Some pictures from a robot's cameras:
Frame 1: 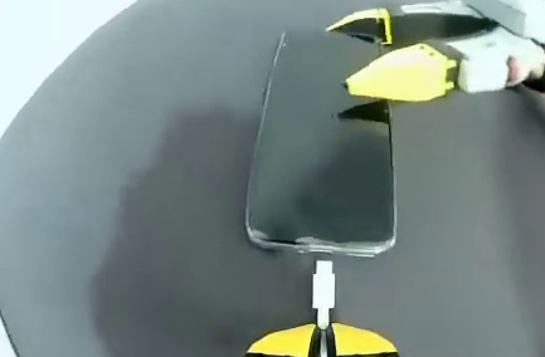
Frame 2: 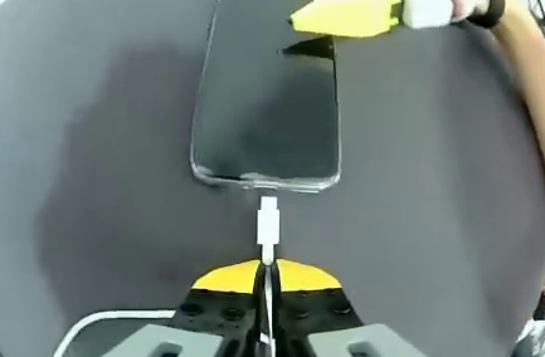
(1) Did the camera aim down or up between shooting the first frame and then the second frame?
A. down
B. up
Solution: A
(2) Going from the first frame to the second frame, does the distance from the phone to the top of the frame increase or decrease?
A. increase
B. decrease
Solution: B
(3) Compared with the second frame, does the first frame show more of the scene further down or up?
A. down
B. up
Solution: B
